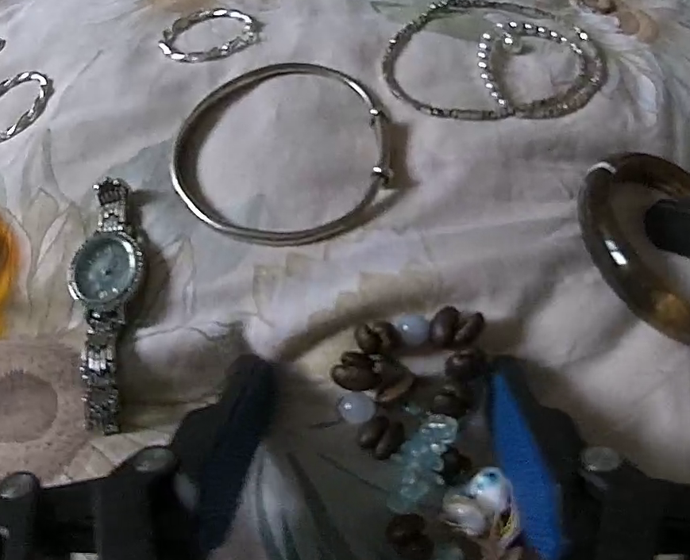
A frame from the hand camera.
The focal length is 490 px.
Please tell me the depth of the point at (161, 317) as seen from the camera. Report lengths in mm. 119
Which is further into the scene, the point at (383, 280) or the point at (374, 69)? point at (374, 69)
Checking: how far is the point at (544, 274) from my camera right now (mm)? 121
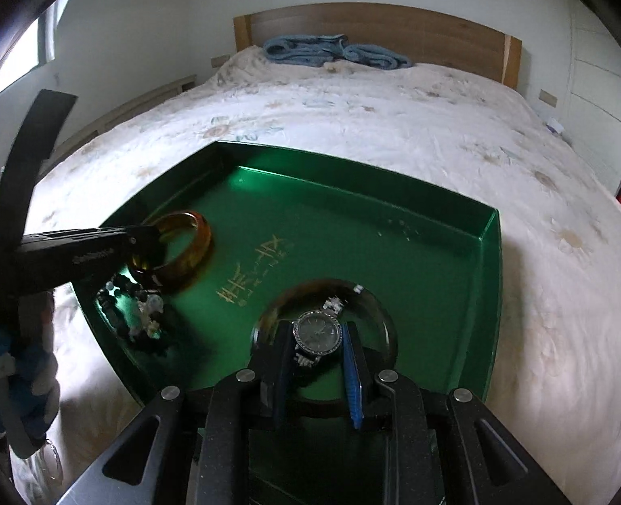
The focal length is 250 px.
Please tell me the depth of the point at (481, 123) as seen from the camera. Report lengths in mm. 422
Which is further into the scene, the point at (441, 79) or the point at (377, 371)? point at (441, 79)
Checking: how far is the point at (479, 360) from my camera right now (mm)? 92
